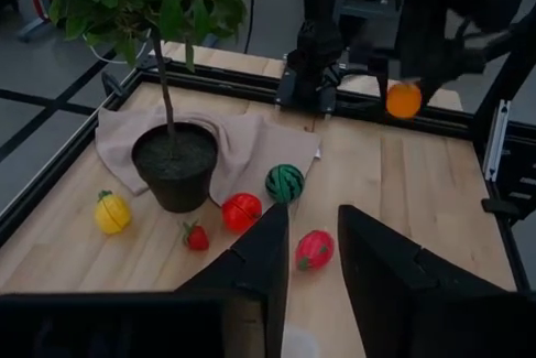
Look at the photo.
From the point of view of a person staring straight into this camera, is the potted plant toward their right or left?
right

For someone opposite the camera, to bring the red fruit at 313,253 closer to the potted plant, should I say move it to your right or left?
right

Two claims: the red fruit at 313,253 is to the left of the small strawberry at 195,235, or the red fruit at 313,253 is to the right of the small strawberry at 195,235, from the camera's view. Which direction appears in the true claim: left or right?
right

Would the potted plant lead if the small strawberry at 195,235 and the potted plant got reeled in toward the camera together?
yes

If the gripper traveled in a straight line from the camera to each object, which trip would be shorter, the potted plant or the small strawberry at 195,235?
the potted plant

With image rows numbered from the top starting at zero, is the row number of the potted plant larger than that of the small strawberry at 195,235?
no

